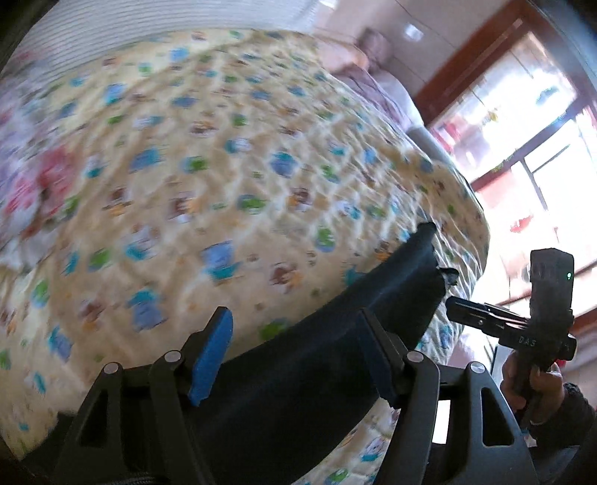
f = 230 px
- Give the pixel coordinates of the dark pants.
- 336,358
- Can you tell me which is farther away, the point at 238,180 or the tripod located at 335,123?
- I'd need a view that shows the tripod, and this one doesn't.
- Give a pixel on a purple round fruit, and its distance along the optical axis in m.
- I don't see the purple round fruit anywhere in the frame.
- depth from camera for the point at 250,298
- about 0.184 metres
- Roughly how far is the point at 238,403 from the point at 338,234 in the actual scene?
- about 0.188 metres
